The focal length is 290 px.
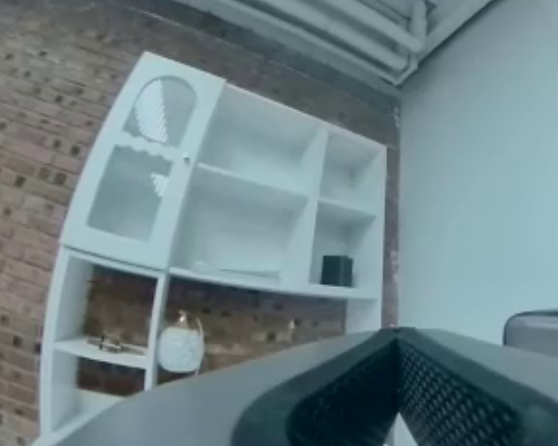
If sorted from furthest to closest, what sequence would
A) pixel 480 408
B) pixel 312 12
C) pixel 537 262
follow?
pixel 312 12, pixel 537 262, pixel 480 408

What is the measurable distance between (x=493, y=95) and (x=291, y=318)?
129.3 cm

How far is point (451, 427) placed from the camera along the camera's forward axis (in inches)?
2.60

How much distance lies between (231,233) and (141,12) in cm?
118.2

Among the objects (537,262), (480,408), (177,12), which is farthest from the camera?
(177,12)

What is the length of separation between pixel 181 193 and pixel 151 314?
47.1 cm

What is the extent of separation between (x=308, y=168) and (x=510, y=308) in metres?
0.896

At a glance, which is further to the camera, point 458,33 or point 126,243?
point 458,33

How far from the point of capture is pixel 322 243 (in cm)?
123.5

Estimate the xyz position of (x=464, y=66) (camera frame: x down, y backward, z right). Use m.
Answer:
(-0.811, -1.131, 0.895)

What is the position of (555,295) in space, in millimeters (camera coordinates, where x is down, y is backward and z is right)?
(254, -603, 792)

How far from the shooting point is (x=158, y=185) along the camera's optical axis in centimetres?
86.5

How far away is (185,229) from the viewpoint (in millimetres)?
1100

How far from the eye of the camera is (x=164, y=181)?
0.870m

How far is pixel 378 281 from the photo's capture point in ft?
3.292

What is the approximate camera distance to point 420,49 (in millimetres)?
1190

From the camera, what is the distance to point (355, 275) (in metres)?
1.142

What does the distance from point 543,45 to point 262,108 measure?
3.831 ft

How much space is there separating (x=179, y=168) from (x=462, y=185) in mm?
1073

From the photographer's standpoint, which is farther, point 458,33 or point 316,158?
point 458,33

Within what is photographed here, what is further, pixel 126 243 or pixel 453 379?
pixel 126 243

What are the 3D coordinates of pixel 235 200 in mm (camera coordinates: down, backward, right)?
(-83, -1161, -166)

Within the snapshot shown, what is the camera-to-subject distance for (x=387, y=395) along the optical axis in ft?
0.314
